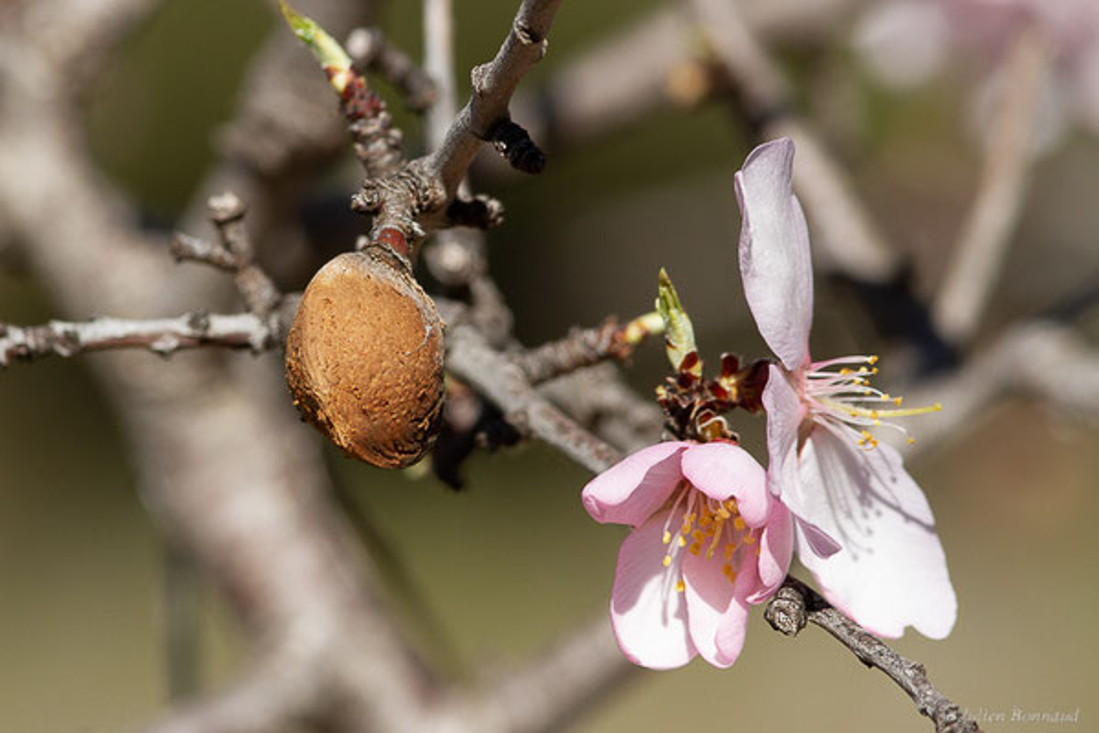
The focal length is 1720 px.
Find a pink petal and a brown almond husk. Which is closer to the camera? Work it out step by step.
Pink petal: pixel (775, 251), depth ≈ 17.1 cm
Brown almond husk: pixel (369, 358), depth ≈ 15.0 cm
Depths: 15.0 < 17.1
Closer: brown almond husk
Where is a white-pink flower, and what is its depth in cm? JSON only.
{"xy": [832, 431], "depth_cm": 19.1}
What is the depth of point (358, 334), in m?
0.150
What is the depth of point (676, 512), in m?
0.183
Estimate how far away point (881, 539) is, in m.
0.183
